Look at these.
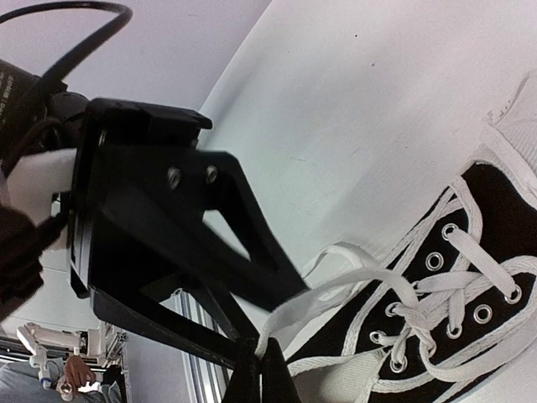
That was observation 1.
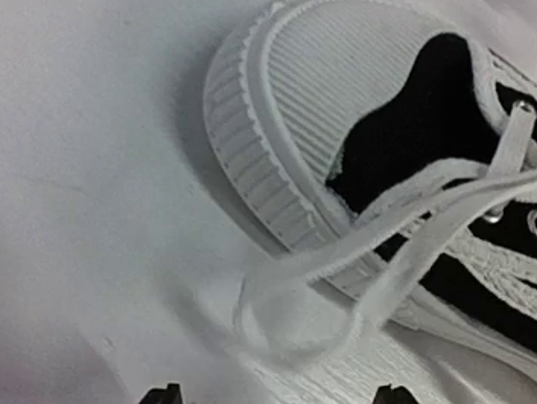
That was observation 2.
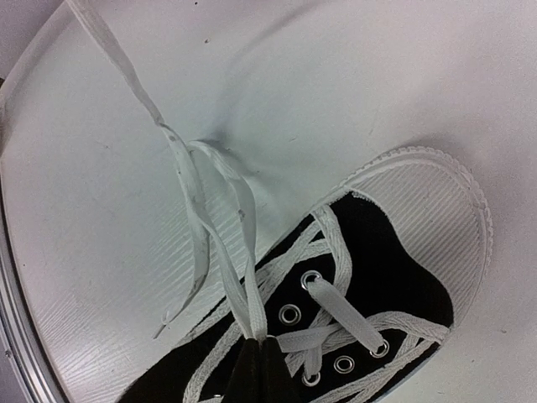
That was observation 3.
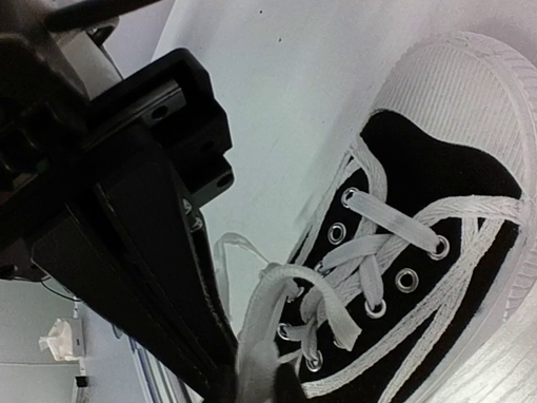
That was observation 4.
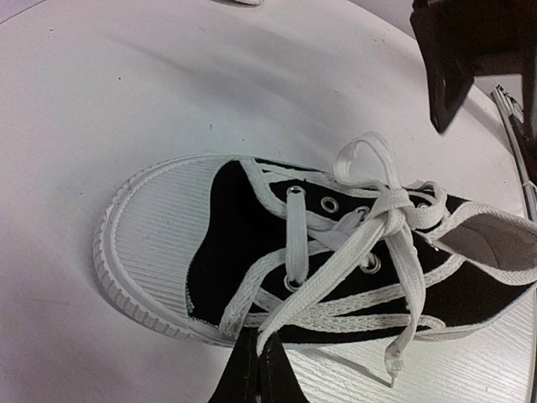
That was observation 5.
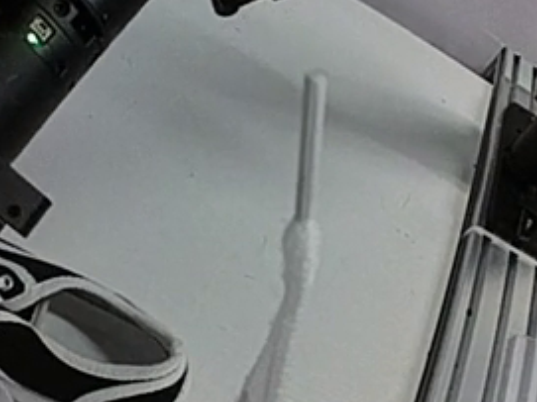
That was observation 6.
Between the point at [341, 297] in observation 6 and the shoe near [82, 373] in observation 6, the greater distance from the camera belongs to the point at [341, 297] in observation 6.
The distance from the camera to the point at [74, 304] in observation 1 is 159.6 centimetres.
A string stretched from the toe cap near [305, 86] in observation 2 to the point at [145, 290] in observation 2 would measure 7.1 centimetres.
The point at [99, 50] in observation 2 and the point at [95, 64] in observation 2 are 0.6 centimetres apart.
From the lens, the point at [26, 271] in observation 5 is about 11.1 centimetres away.
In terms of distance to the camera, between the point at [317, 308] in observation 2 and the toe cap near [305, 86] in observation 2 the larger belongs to the point at [317, 308] in observation 2.
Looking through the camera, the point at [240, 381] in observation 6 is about 42.3 centimetres away.
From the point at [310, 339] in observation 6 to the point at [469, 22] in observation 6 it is 47.4 centimetres.
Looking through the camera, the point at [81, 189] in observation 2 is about 14.7 centimetres away.
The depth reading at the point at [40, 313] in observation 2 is 13.4 centimetres.
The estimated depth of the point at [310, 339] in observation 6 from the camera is 45.9 centimetres.
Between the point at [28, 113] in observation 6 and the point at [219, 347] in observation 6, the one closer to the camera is the point at [28, 113] in observation 6.
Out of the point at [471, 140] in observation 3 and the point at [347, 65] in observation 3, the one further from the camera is the point at [347, 65] in observation 3.
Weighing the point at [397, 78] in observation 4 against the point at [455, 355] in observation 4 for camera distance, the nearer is the point at [455, 355] in observation 4.
